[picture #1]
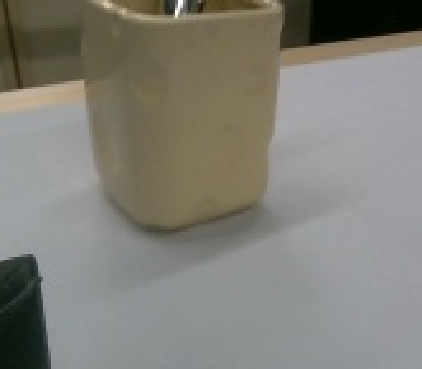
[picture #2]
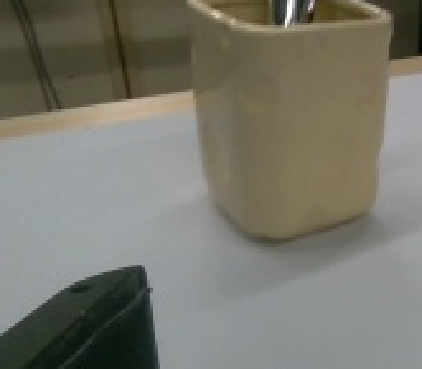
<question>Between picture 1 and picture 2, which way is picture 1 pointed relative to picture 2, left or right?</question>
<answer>right</answer>
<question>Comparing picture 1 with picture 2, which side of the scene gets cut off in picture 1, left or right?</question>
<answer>left</answer>
